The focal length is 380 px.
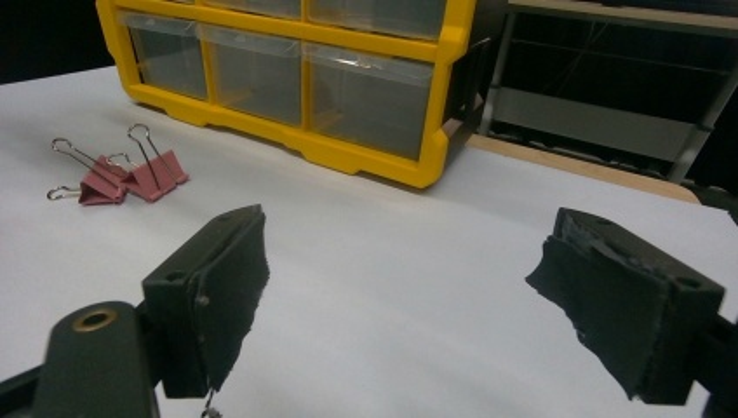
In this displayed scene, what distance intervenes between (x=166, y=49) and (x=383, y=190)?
0.286 metres

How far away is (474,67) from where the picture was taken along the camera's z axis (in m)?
0.331

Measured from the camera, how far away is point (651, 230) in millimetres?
306

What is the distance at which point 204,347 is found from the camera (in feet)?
0.215

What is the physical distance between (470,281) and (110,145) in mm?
353

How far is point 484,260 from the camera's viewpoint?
26.0 centimetres

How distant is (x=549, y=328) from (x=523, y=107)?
1.607 m

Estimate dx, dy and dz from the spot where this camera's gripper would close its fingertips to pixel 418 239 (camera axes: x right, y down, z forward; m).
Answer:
(0.028, 0.016, 0.162)

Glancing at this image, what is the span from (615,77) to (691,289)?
67.43 inches

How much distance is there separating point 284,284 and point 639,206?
320 millimetres

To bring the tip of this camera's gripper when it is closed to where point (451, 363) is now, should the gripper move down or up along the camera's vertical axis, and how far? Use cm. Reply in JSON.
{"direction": "down", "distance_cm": 7.1}

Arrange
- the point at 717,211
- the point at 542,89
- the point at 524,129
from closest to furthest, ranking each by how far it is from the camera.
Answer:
the point at 717,211
the point at 542,89
the point at 524,129

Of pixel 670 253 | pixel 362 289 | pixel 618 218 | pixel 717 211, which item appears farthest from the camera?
pixel 717 211

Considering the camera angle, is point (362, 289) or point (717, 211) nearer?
point (362, 289)

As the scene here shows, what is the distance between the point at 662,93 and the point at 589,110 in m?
0.236

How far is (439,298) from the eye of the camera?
0.227 metres

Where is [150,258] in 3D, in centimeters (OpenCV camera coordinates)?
(-13.7, 3.2, 23.7)

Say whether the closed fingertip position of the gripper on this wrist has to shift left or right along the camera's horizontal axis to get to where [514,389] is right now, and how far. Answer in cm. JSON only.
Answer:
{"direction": "right", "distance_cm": 6.1}

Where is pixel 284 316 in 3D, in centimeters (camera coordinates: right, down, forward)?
(-4.6, 5.9, 20.7)

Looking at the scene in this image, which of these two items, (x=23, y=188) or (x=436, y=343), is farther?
(x=23, y=188)

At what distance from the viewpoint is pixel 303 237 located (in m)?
0.266

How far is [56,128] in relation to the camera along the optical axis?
1.267 feet

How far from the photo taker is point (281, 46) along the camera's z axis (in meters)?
0.322

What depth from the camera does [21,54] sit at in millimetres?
769

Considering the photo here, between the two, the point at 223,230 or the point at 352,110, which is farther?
the point at 352,110

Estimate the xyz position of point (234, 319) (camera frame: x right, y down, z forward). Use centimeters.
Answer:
(-2.7, 2.3, 7.7)

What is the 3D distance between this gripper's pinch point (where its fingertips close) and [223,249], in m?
0.053
